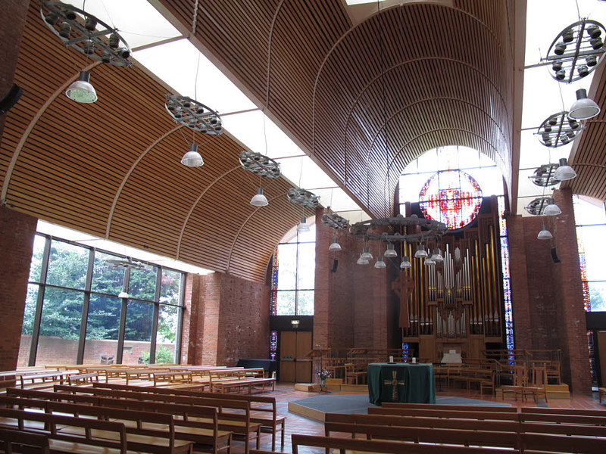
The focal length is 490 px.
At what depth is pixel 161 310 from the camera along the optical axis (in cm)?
1611

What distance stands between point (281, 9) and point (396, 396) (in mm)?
8096

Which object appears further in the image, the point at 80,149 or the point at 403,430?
the point at 80,149

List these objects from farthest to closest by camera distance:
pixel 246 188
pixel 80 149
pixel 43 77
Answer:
pixel 246 188 → pixel 80 149 → pixel 43 77

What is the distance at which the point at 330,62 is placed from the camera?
11.5 meters

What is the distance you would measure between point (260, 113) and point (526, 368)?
932 cm

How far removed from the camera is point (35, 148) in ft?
31.8

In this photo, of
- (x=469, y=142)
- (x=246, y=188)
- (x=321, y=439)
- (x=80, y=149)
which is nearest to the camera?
(x=321, y=439)

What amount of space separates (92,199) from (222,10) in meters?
5.72

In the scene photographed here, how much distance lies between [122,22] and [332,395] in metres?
9.66

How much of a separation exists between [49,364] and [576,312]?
1464 centimetres

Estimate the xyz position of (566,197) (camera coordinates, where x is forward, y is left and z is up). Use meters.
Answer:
(15.41, -8.29, 0.94)

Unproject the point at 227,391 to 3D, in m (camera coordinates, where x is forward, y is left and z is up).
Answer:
(13.17, 2.03, -4.44)

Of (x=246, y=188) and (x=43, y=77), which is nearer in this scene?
(x=43, y=77)

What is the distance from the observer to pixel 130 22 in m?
7.51

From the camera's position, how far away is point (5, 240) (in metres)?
9.69

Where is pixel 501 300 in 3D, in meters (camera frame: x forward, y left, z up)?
(17.03, -6.93, -2.55)

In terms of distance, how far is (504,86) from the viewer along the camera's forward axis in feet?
35.5

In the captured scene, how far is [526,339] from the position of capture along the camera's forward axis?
53.4 ft

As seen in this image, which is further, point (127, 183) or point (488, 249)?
point (488, 249)

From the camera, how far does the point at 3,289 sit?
9.61 m

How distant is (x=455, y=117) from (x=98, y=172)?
453 inches

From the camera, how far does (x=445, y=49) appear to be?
12.5 m
